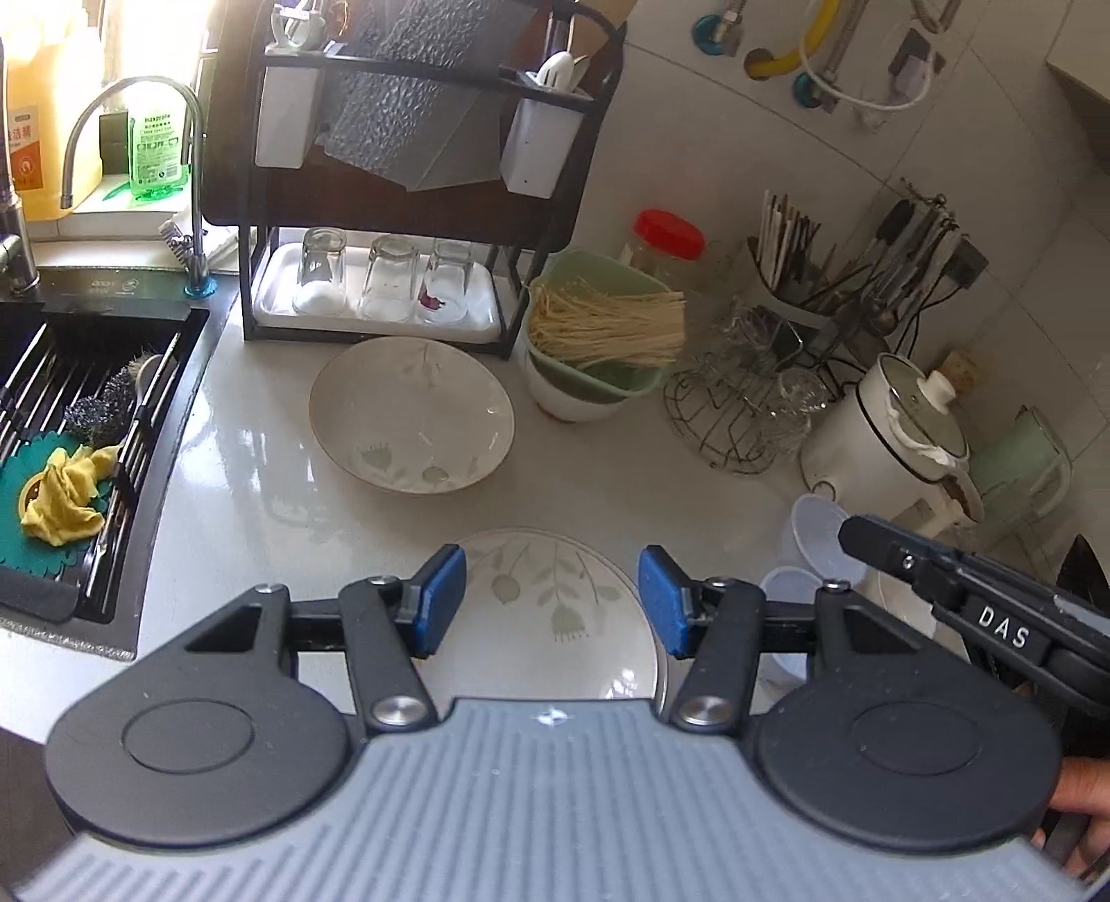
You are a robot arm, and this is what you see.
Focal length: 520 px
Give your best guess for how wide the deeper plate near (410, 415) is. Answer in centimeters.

18.9 centimeters

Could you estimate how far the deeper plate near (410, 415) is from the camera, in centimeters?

48.7 centimeters

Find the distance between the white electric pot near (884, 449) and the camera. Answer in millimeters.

523 millimeters

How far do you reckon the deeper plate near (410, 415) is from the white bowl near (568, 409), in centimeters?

15.3 centimeters

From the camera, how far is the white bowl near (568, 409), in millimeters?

506 millimeters

